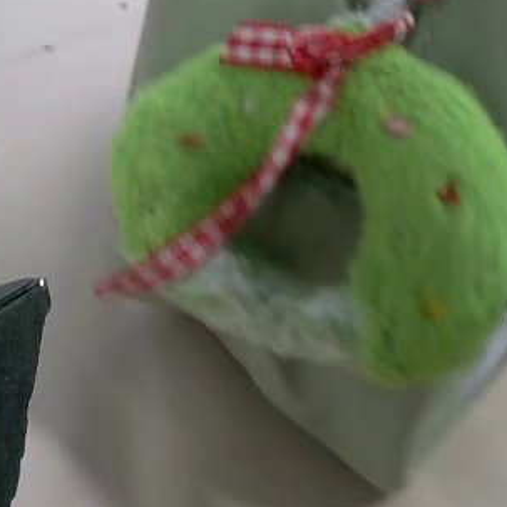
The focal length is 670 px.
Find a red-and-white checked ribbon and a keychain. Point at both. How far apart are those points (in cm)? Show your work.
Red-and-white checked ribbon: pixel (317, 51), depth ≈ 9.9 cm
Keychain: pixel (337, 92), depth ≈ 9.9 cm
Difference in the image plane ≈ 0.7 cm
Depth difference = 9.9 - 9.9 = 0.0 cm
Total distance = √(difference in the image plane² + depth difference²) = √(0.7² + 0.0²) = 0.7 cm
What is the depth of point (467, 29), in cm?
10.3
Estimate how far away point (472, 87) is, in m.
0.10
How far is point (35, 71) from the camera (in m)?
0.30
